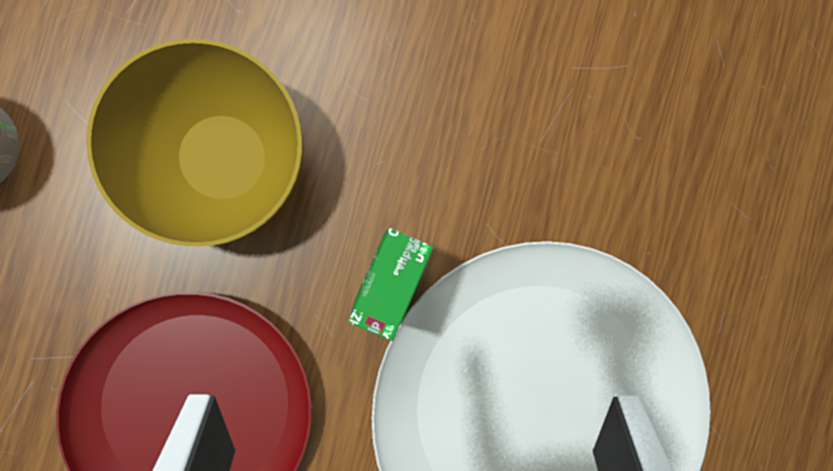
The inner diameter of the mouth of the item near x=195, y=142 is 11.4 centimeters.
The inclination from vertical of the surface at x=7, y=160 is 7°.
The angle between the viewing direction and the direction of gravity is 5°.
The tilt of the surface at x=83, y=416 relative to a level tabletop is 39°.
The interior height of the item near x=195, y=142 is 5.5 centimeters.
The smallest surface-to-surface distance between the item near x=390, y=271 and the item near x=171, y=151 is 6.1 centimeters.
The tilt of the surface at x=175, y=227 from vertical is 24°.
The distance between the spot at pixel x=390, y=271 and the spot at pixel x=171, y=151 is 18.2 centimeters.
